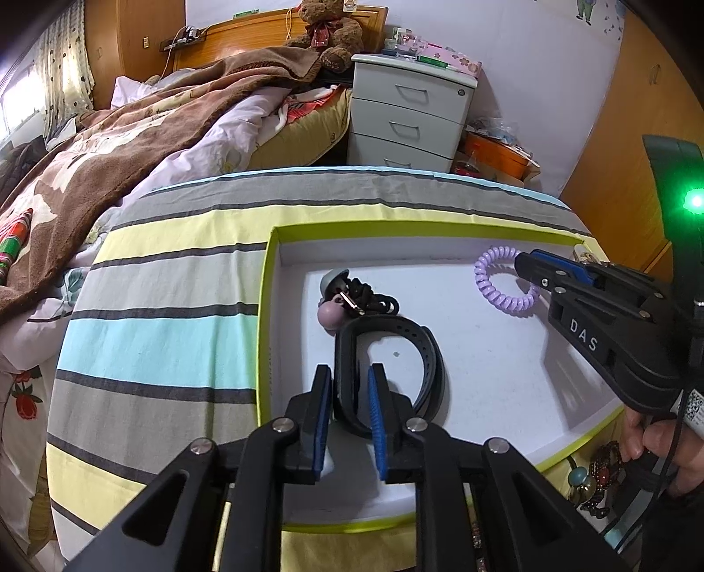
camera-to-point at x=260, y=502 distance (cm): 4.6
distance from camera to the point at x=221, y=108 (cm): 45.3
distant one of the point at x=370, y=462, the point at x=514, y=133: point at x=514, y=133
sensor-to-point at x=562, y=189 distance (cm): 97.5
